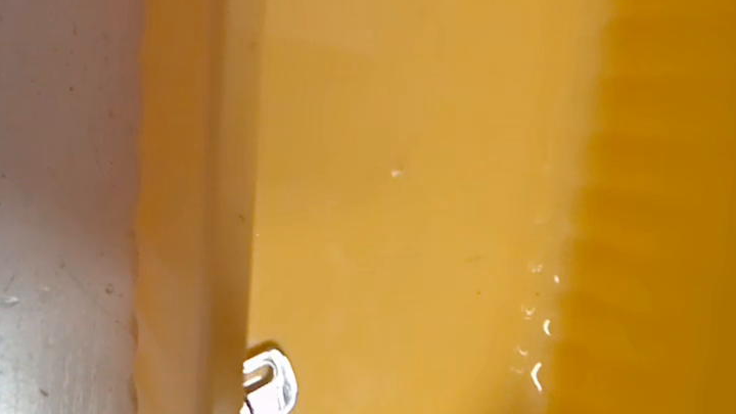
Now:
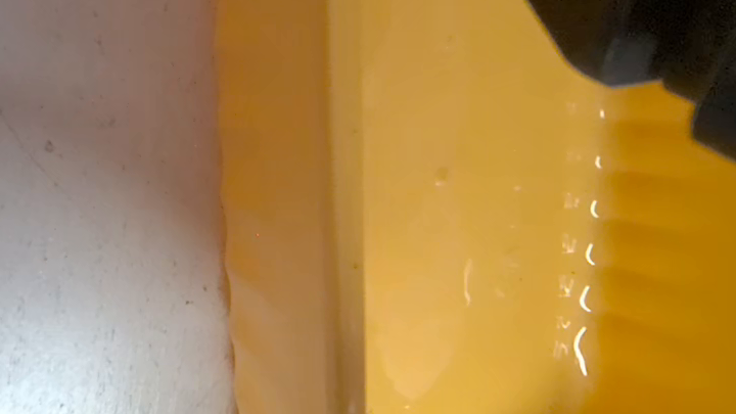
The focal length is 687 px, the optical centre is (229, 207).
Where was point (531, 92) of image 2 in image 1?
[571, 161]
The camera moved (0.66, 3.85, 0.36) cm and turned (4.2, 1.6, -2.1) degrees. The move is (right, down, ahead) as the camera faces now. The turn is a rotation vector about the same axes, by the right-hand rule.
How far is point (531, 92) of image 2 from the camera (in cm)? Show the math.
Match in image 1: (571, 161)
Lens distortion: small
Corrected for the turn = (571, 161) rotated by (-4.2, -1.6, 2.1) degrees = (547, 224)
Shift in y = 224 − 92 = 132 px
Pixels from centre = 224 − 207 = 17 px
Depth = (focal length × move down − pixels from centre × move ahead) / shift = (687 × 3.85 − 17 × 0.36) / 132 = (2644.95 − 6.12) / 132 = 2638.83 / 132 = 20.0 cm
